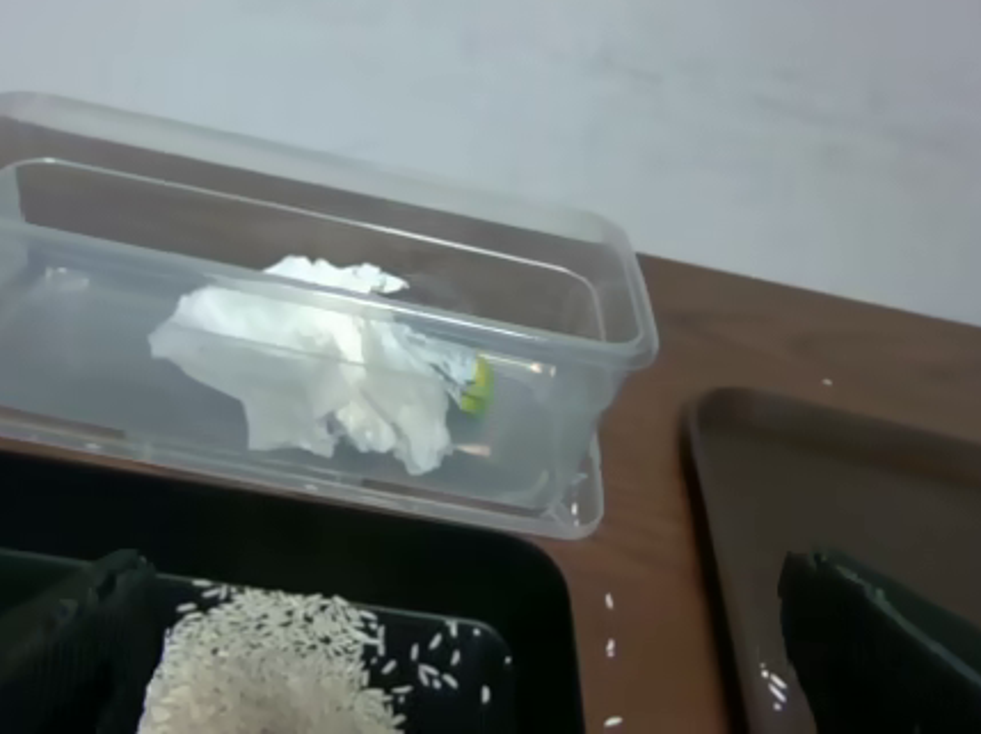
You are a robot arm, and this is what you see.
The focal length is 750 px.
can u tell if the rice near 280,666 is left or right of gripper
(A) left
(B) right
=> A
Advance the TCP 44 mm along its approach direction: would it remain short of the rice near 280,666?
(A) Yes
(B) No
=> A
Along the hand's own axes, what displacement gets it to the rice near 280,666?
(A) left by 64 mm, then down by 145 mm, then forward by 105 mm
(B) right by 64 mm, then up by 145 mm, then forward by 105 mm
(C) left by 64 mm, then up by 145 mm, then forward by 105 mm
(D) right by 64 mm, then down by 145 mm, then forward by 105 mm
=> A
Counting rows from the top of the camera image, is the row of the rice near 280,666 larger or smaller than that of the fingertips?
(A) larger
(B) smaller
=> A
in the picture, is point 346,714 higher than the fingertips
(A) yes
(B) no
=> B
